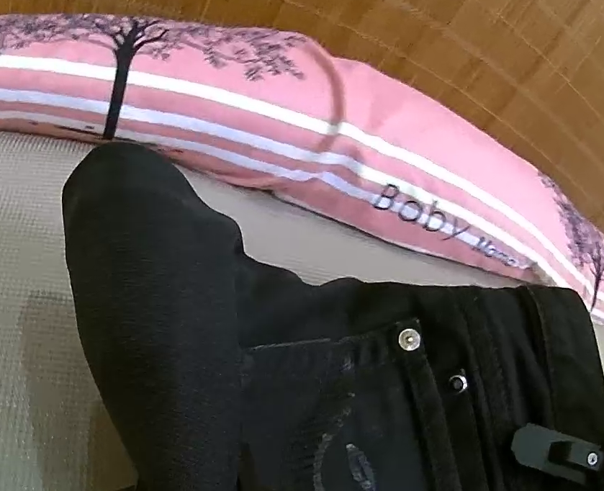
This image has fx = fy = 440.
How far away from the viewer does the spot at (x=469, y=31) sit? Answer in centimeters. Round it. 43 cm
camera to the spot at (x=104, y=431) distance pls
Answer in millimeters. 163 mm
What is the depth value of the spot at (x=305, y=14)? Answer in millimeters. 406 mm
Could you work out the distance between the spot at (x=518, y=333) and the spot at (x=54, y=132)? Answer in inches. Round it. 12 in
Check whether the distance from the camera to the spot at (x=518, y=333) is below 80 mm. Nope
